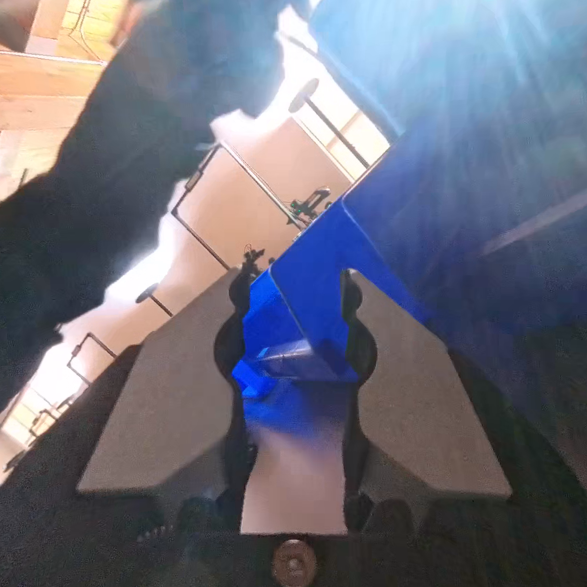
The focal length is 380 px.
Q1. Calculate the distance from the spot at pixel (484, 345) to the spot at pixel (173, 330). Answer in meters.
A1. roughly 0.158m

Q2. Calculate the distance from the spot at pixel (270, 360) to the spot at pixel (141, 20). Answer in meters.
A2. roughly 0.240m

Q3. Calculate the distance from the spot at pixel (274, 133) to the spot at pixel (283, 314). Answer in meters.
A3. roughly 4.108m

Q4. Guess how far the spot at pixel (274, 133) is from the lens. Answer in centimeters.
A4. roughly 413.7cm

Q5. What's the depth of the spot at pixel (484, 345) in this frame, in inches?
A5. roughly 7.5in

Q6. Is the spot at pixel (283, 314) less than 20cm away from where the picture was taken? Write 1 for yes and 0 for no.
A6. 0

